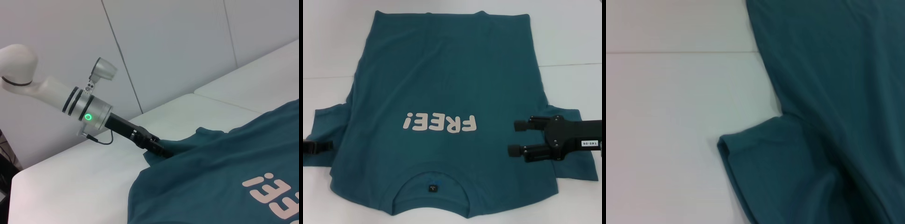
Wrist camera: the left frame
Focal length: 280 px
What's the range from the camera to the white wall at pixel 163,46?
34.6 in.
Quick one: depth of the point at 106,101?
33.7 in.
What distance is the point at 287,63 from the camera at?
34.8 in.
